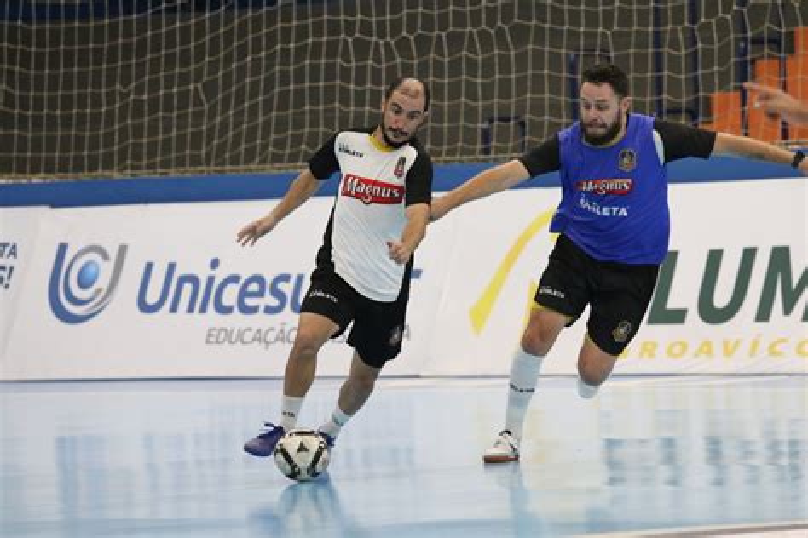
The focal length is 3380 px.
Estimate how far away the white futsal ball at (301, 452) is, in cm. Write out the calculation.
Endpoints: (273, 455), (330, 455)
True span: about 27.9 cm
Span in the image = 330 - 273 = 57 px
Distance = focal length * true span / span in the image = 3380 * 27.9 / 57 = 1654.4 cm
